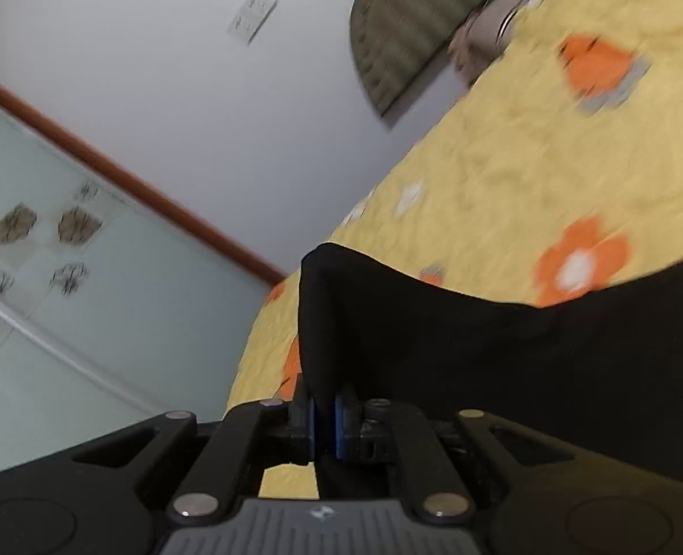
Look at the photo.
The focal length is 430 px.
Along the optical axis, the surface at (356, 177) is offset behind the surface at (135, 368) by 0.37m.
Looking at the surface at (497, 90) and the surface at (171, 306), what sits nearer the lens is the surface at (497, 90).
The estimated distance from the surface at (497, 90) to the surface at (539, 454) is 0.65m.
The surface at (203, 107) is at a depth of 1.30m.
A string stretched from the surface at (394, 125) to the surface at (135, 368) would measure 1.09m.
